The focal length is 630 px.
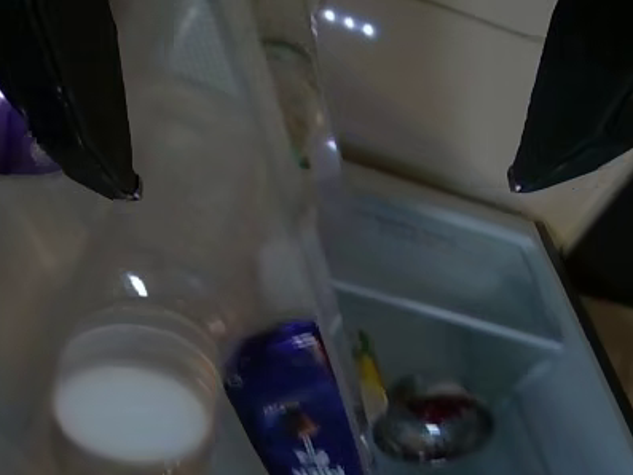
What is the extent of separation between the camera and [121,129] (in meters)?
0.101

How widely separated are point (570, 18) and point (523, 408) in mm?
750

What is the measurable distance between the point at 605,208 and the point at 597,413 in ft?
1.072

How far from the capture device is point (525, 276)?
2.715ft

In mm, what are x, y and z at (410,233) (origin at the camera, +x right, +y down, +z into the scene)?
(117, -4, 803)

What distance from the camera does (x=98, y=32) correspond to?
0.088 meters

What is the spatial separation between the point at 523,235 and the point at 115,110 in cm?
82.8

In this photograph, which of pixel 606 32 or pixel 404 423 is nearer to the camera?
pixel 606 32

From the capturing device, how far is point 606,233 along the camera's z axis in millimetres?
930

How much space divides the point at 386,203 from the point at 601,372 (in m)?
0.317

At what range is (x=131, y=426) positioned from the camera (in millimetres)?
125

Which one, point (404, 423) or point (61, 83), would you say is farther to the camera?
point (404, 423)

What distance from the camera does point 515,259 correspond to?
0.846 m

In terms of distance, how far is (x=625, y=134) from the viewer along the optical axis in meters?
0.088

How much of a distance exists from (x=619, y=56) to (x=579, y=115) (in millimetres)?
12

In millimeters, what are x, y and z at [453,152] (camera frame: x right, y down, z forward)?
(178, -111, 847)

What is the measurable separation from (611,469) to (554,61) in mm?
679

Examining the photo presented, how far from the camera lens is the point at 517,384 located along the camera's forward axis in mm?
766

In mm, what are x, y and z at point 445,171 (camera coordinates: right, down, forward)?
(170, -87, 859)

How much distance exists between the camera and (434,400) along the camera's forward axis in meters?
0.714
